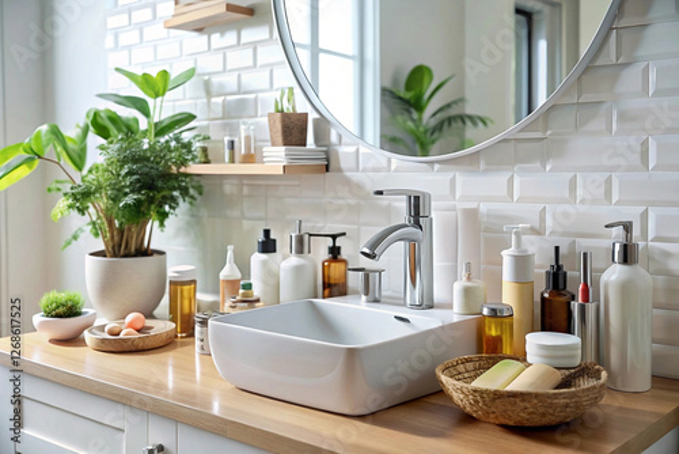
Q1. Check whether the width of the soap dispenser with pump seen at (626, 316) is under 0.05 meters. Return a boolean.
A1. false

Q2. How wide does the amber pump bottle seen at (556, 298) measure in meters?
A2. approx. 0.05 meters

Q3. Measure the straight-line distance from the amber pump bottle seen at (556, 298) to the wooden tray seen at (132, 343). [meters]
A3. approx. 0.64 meters

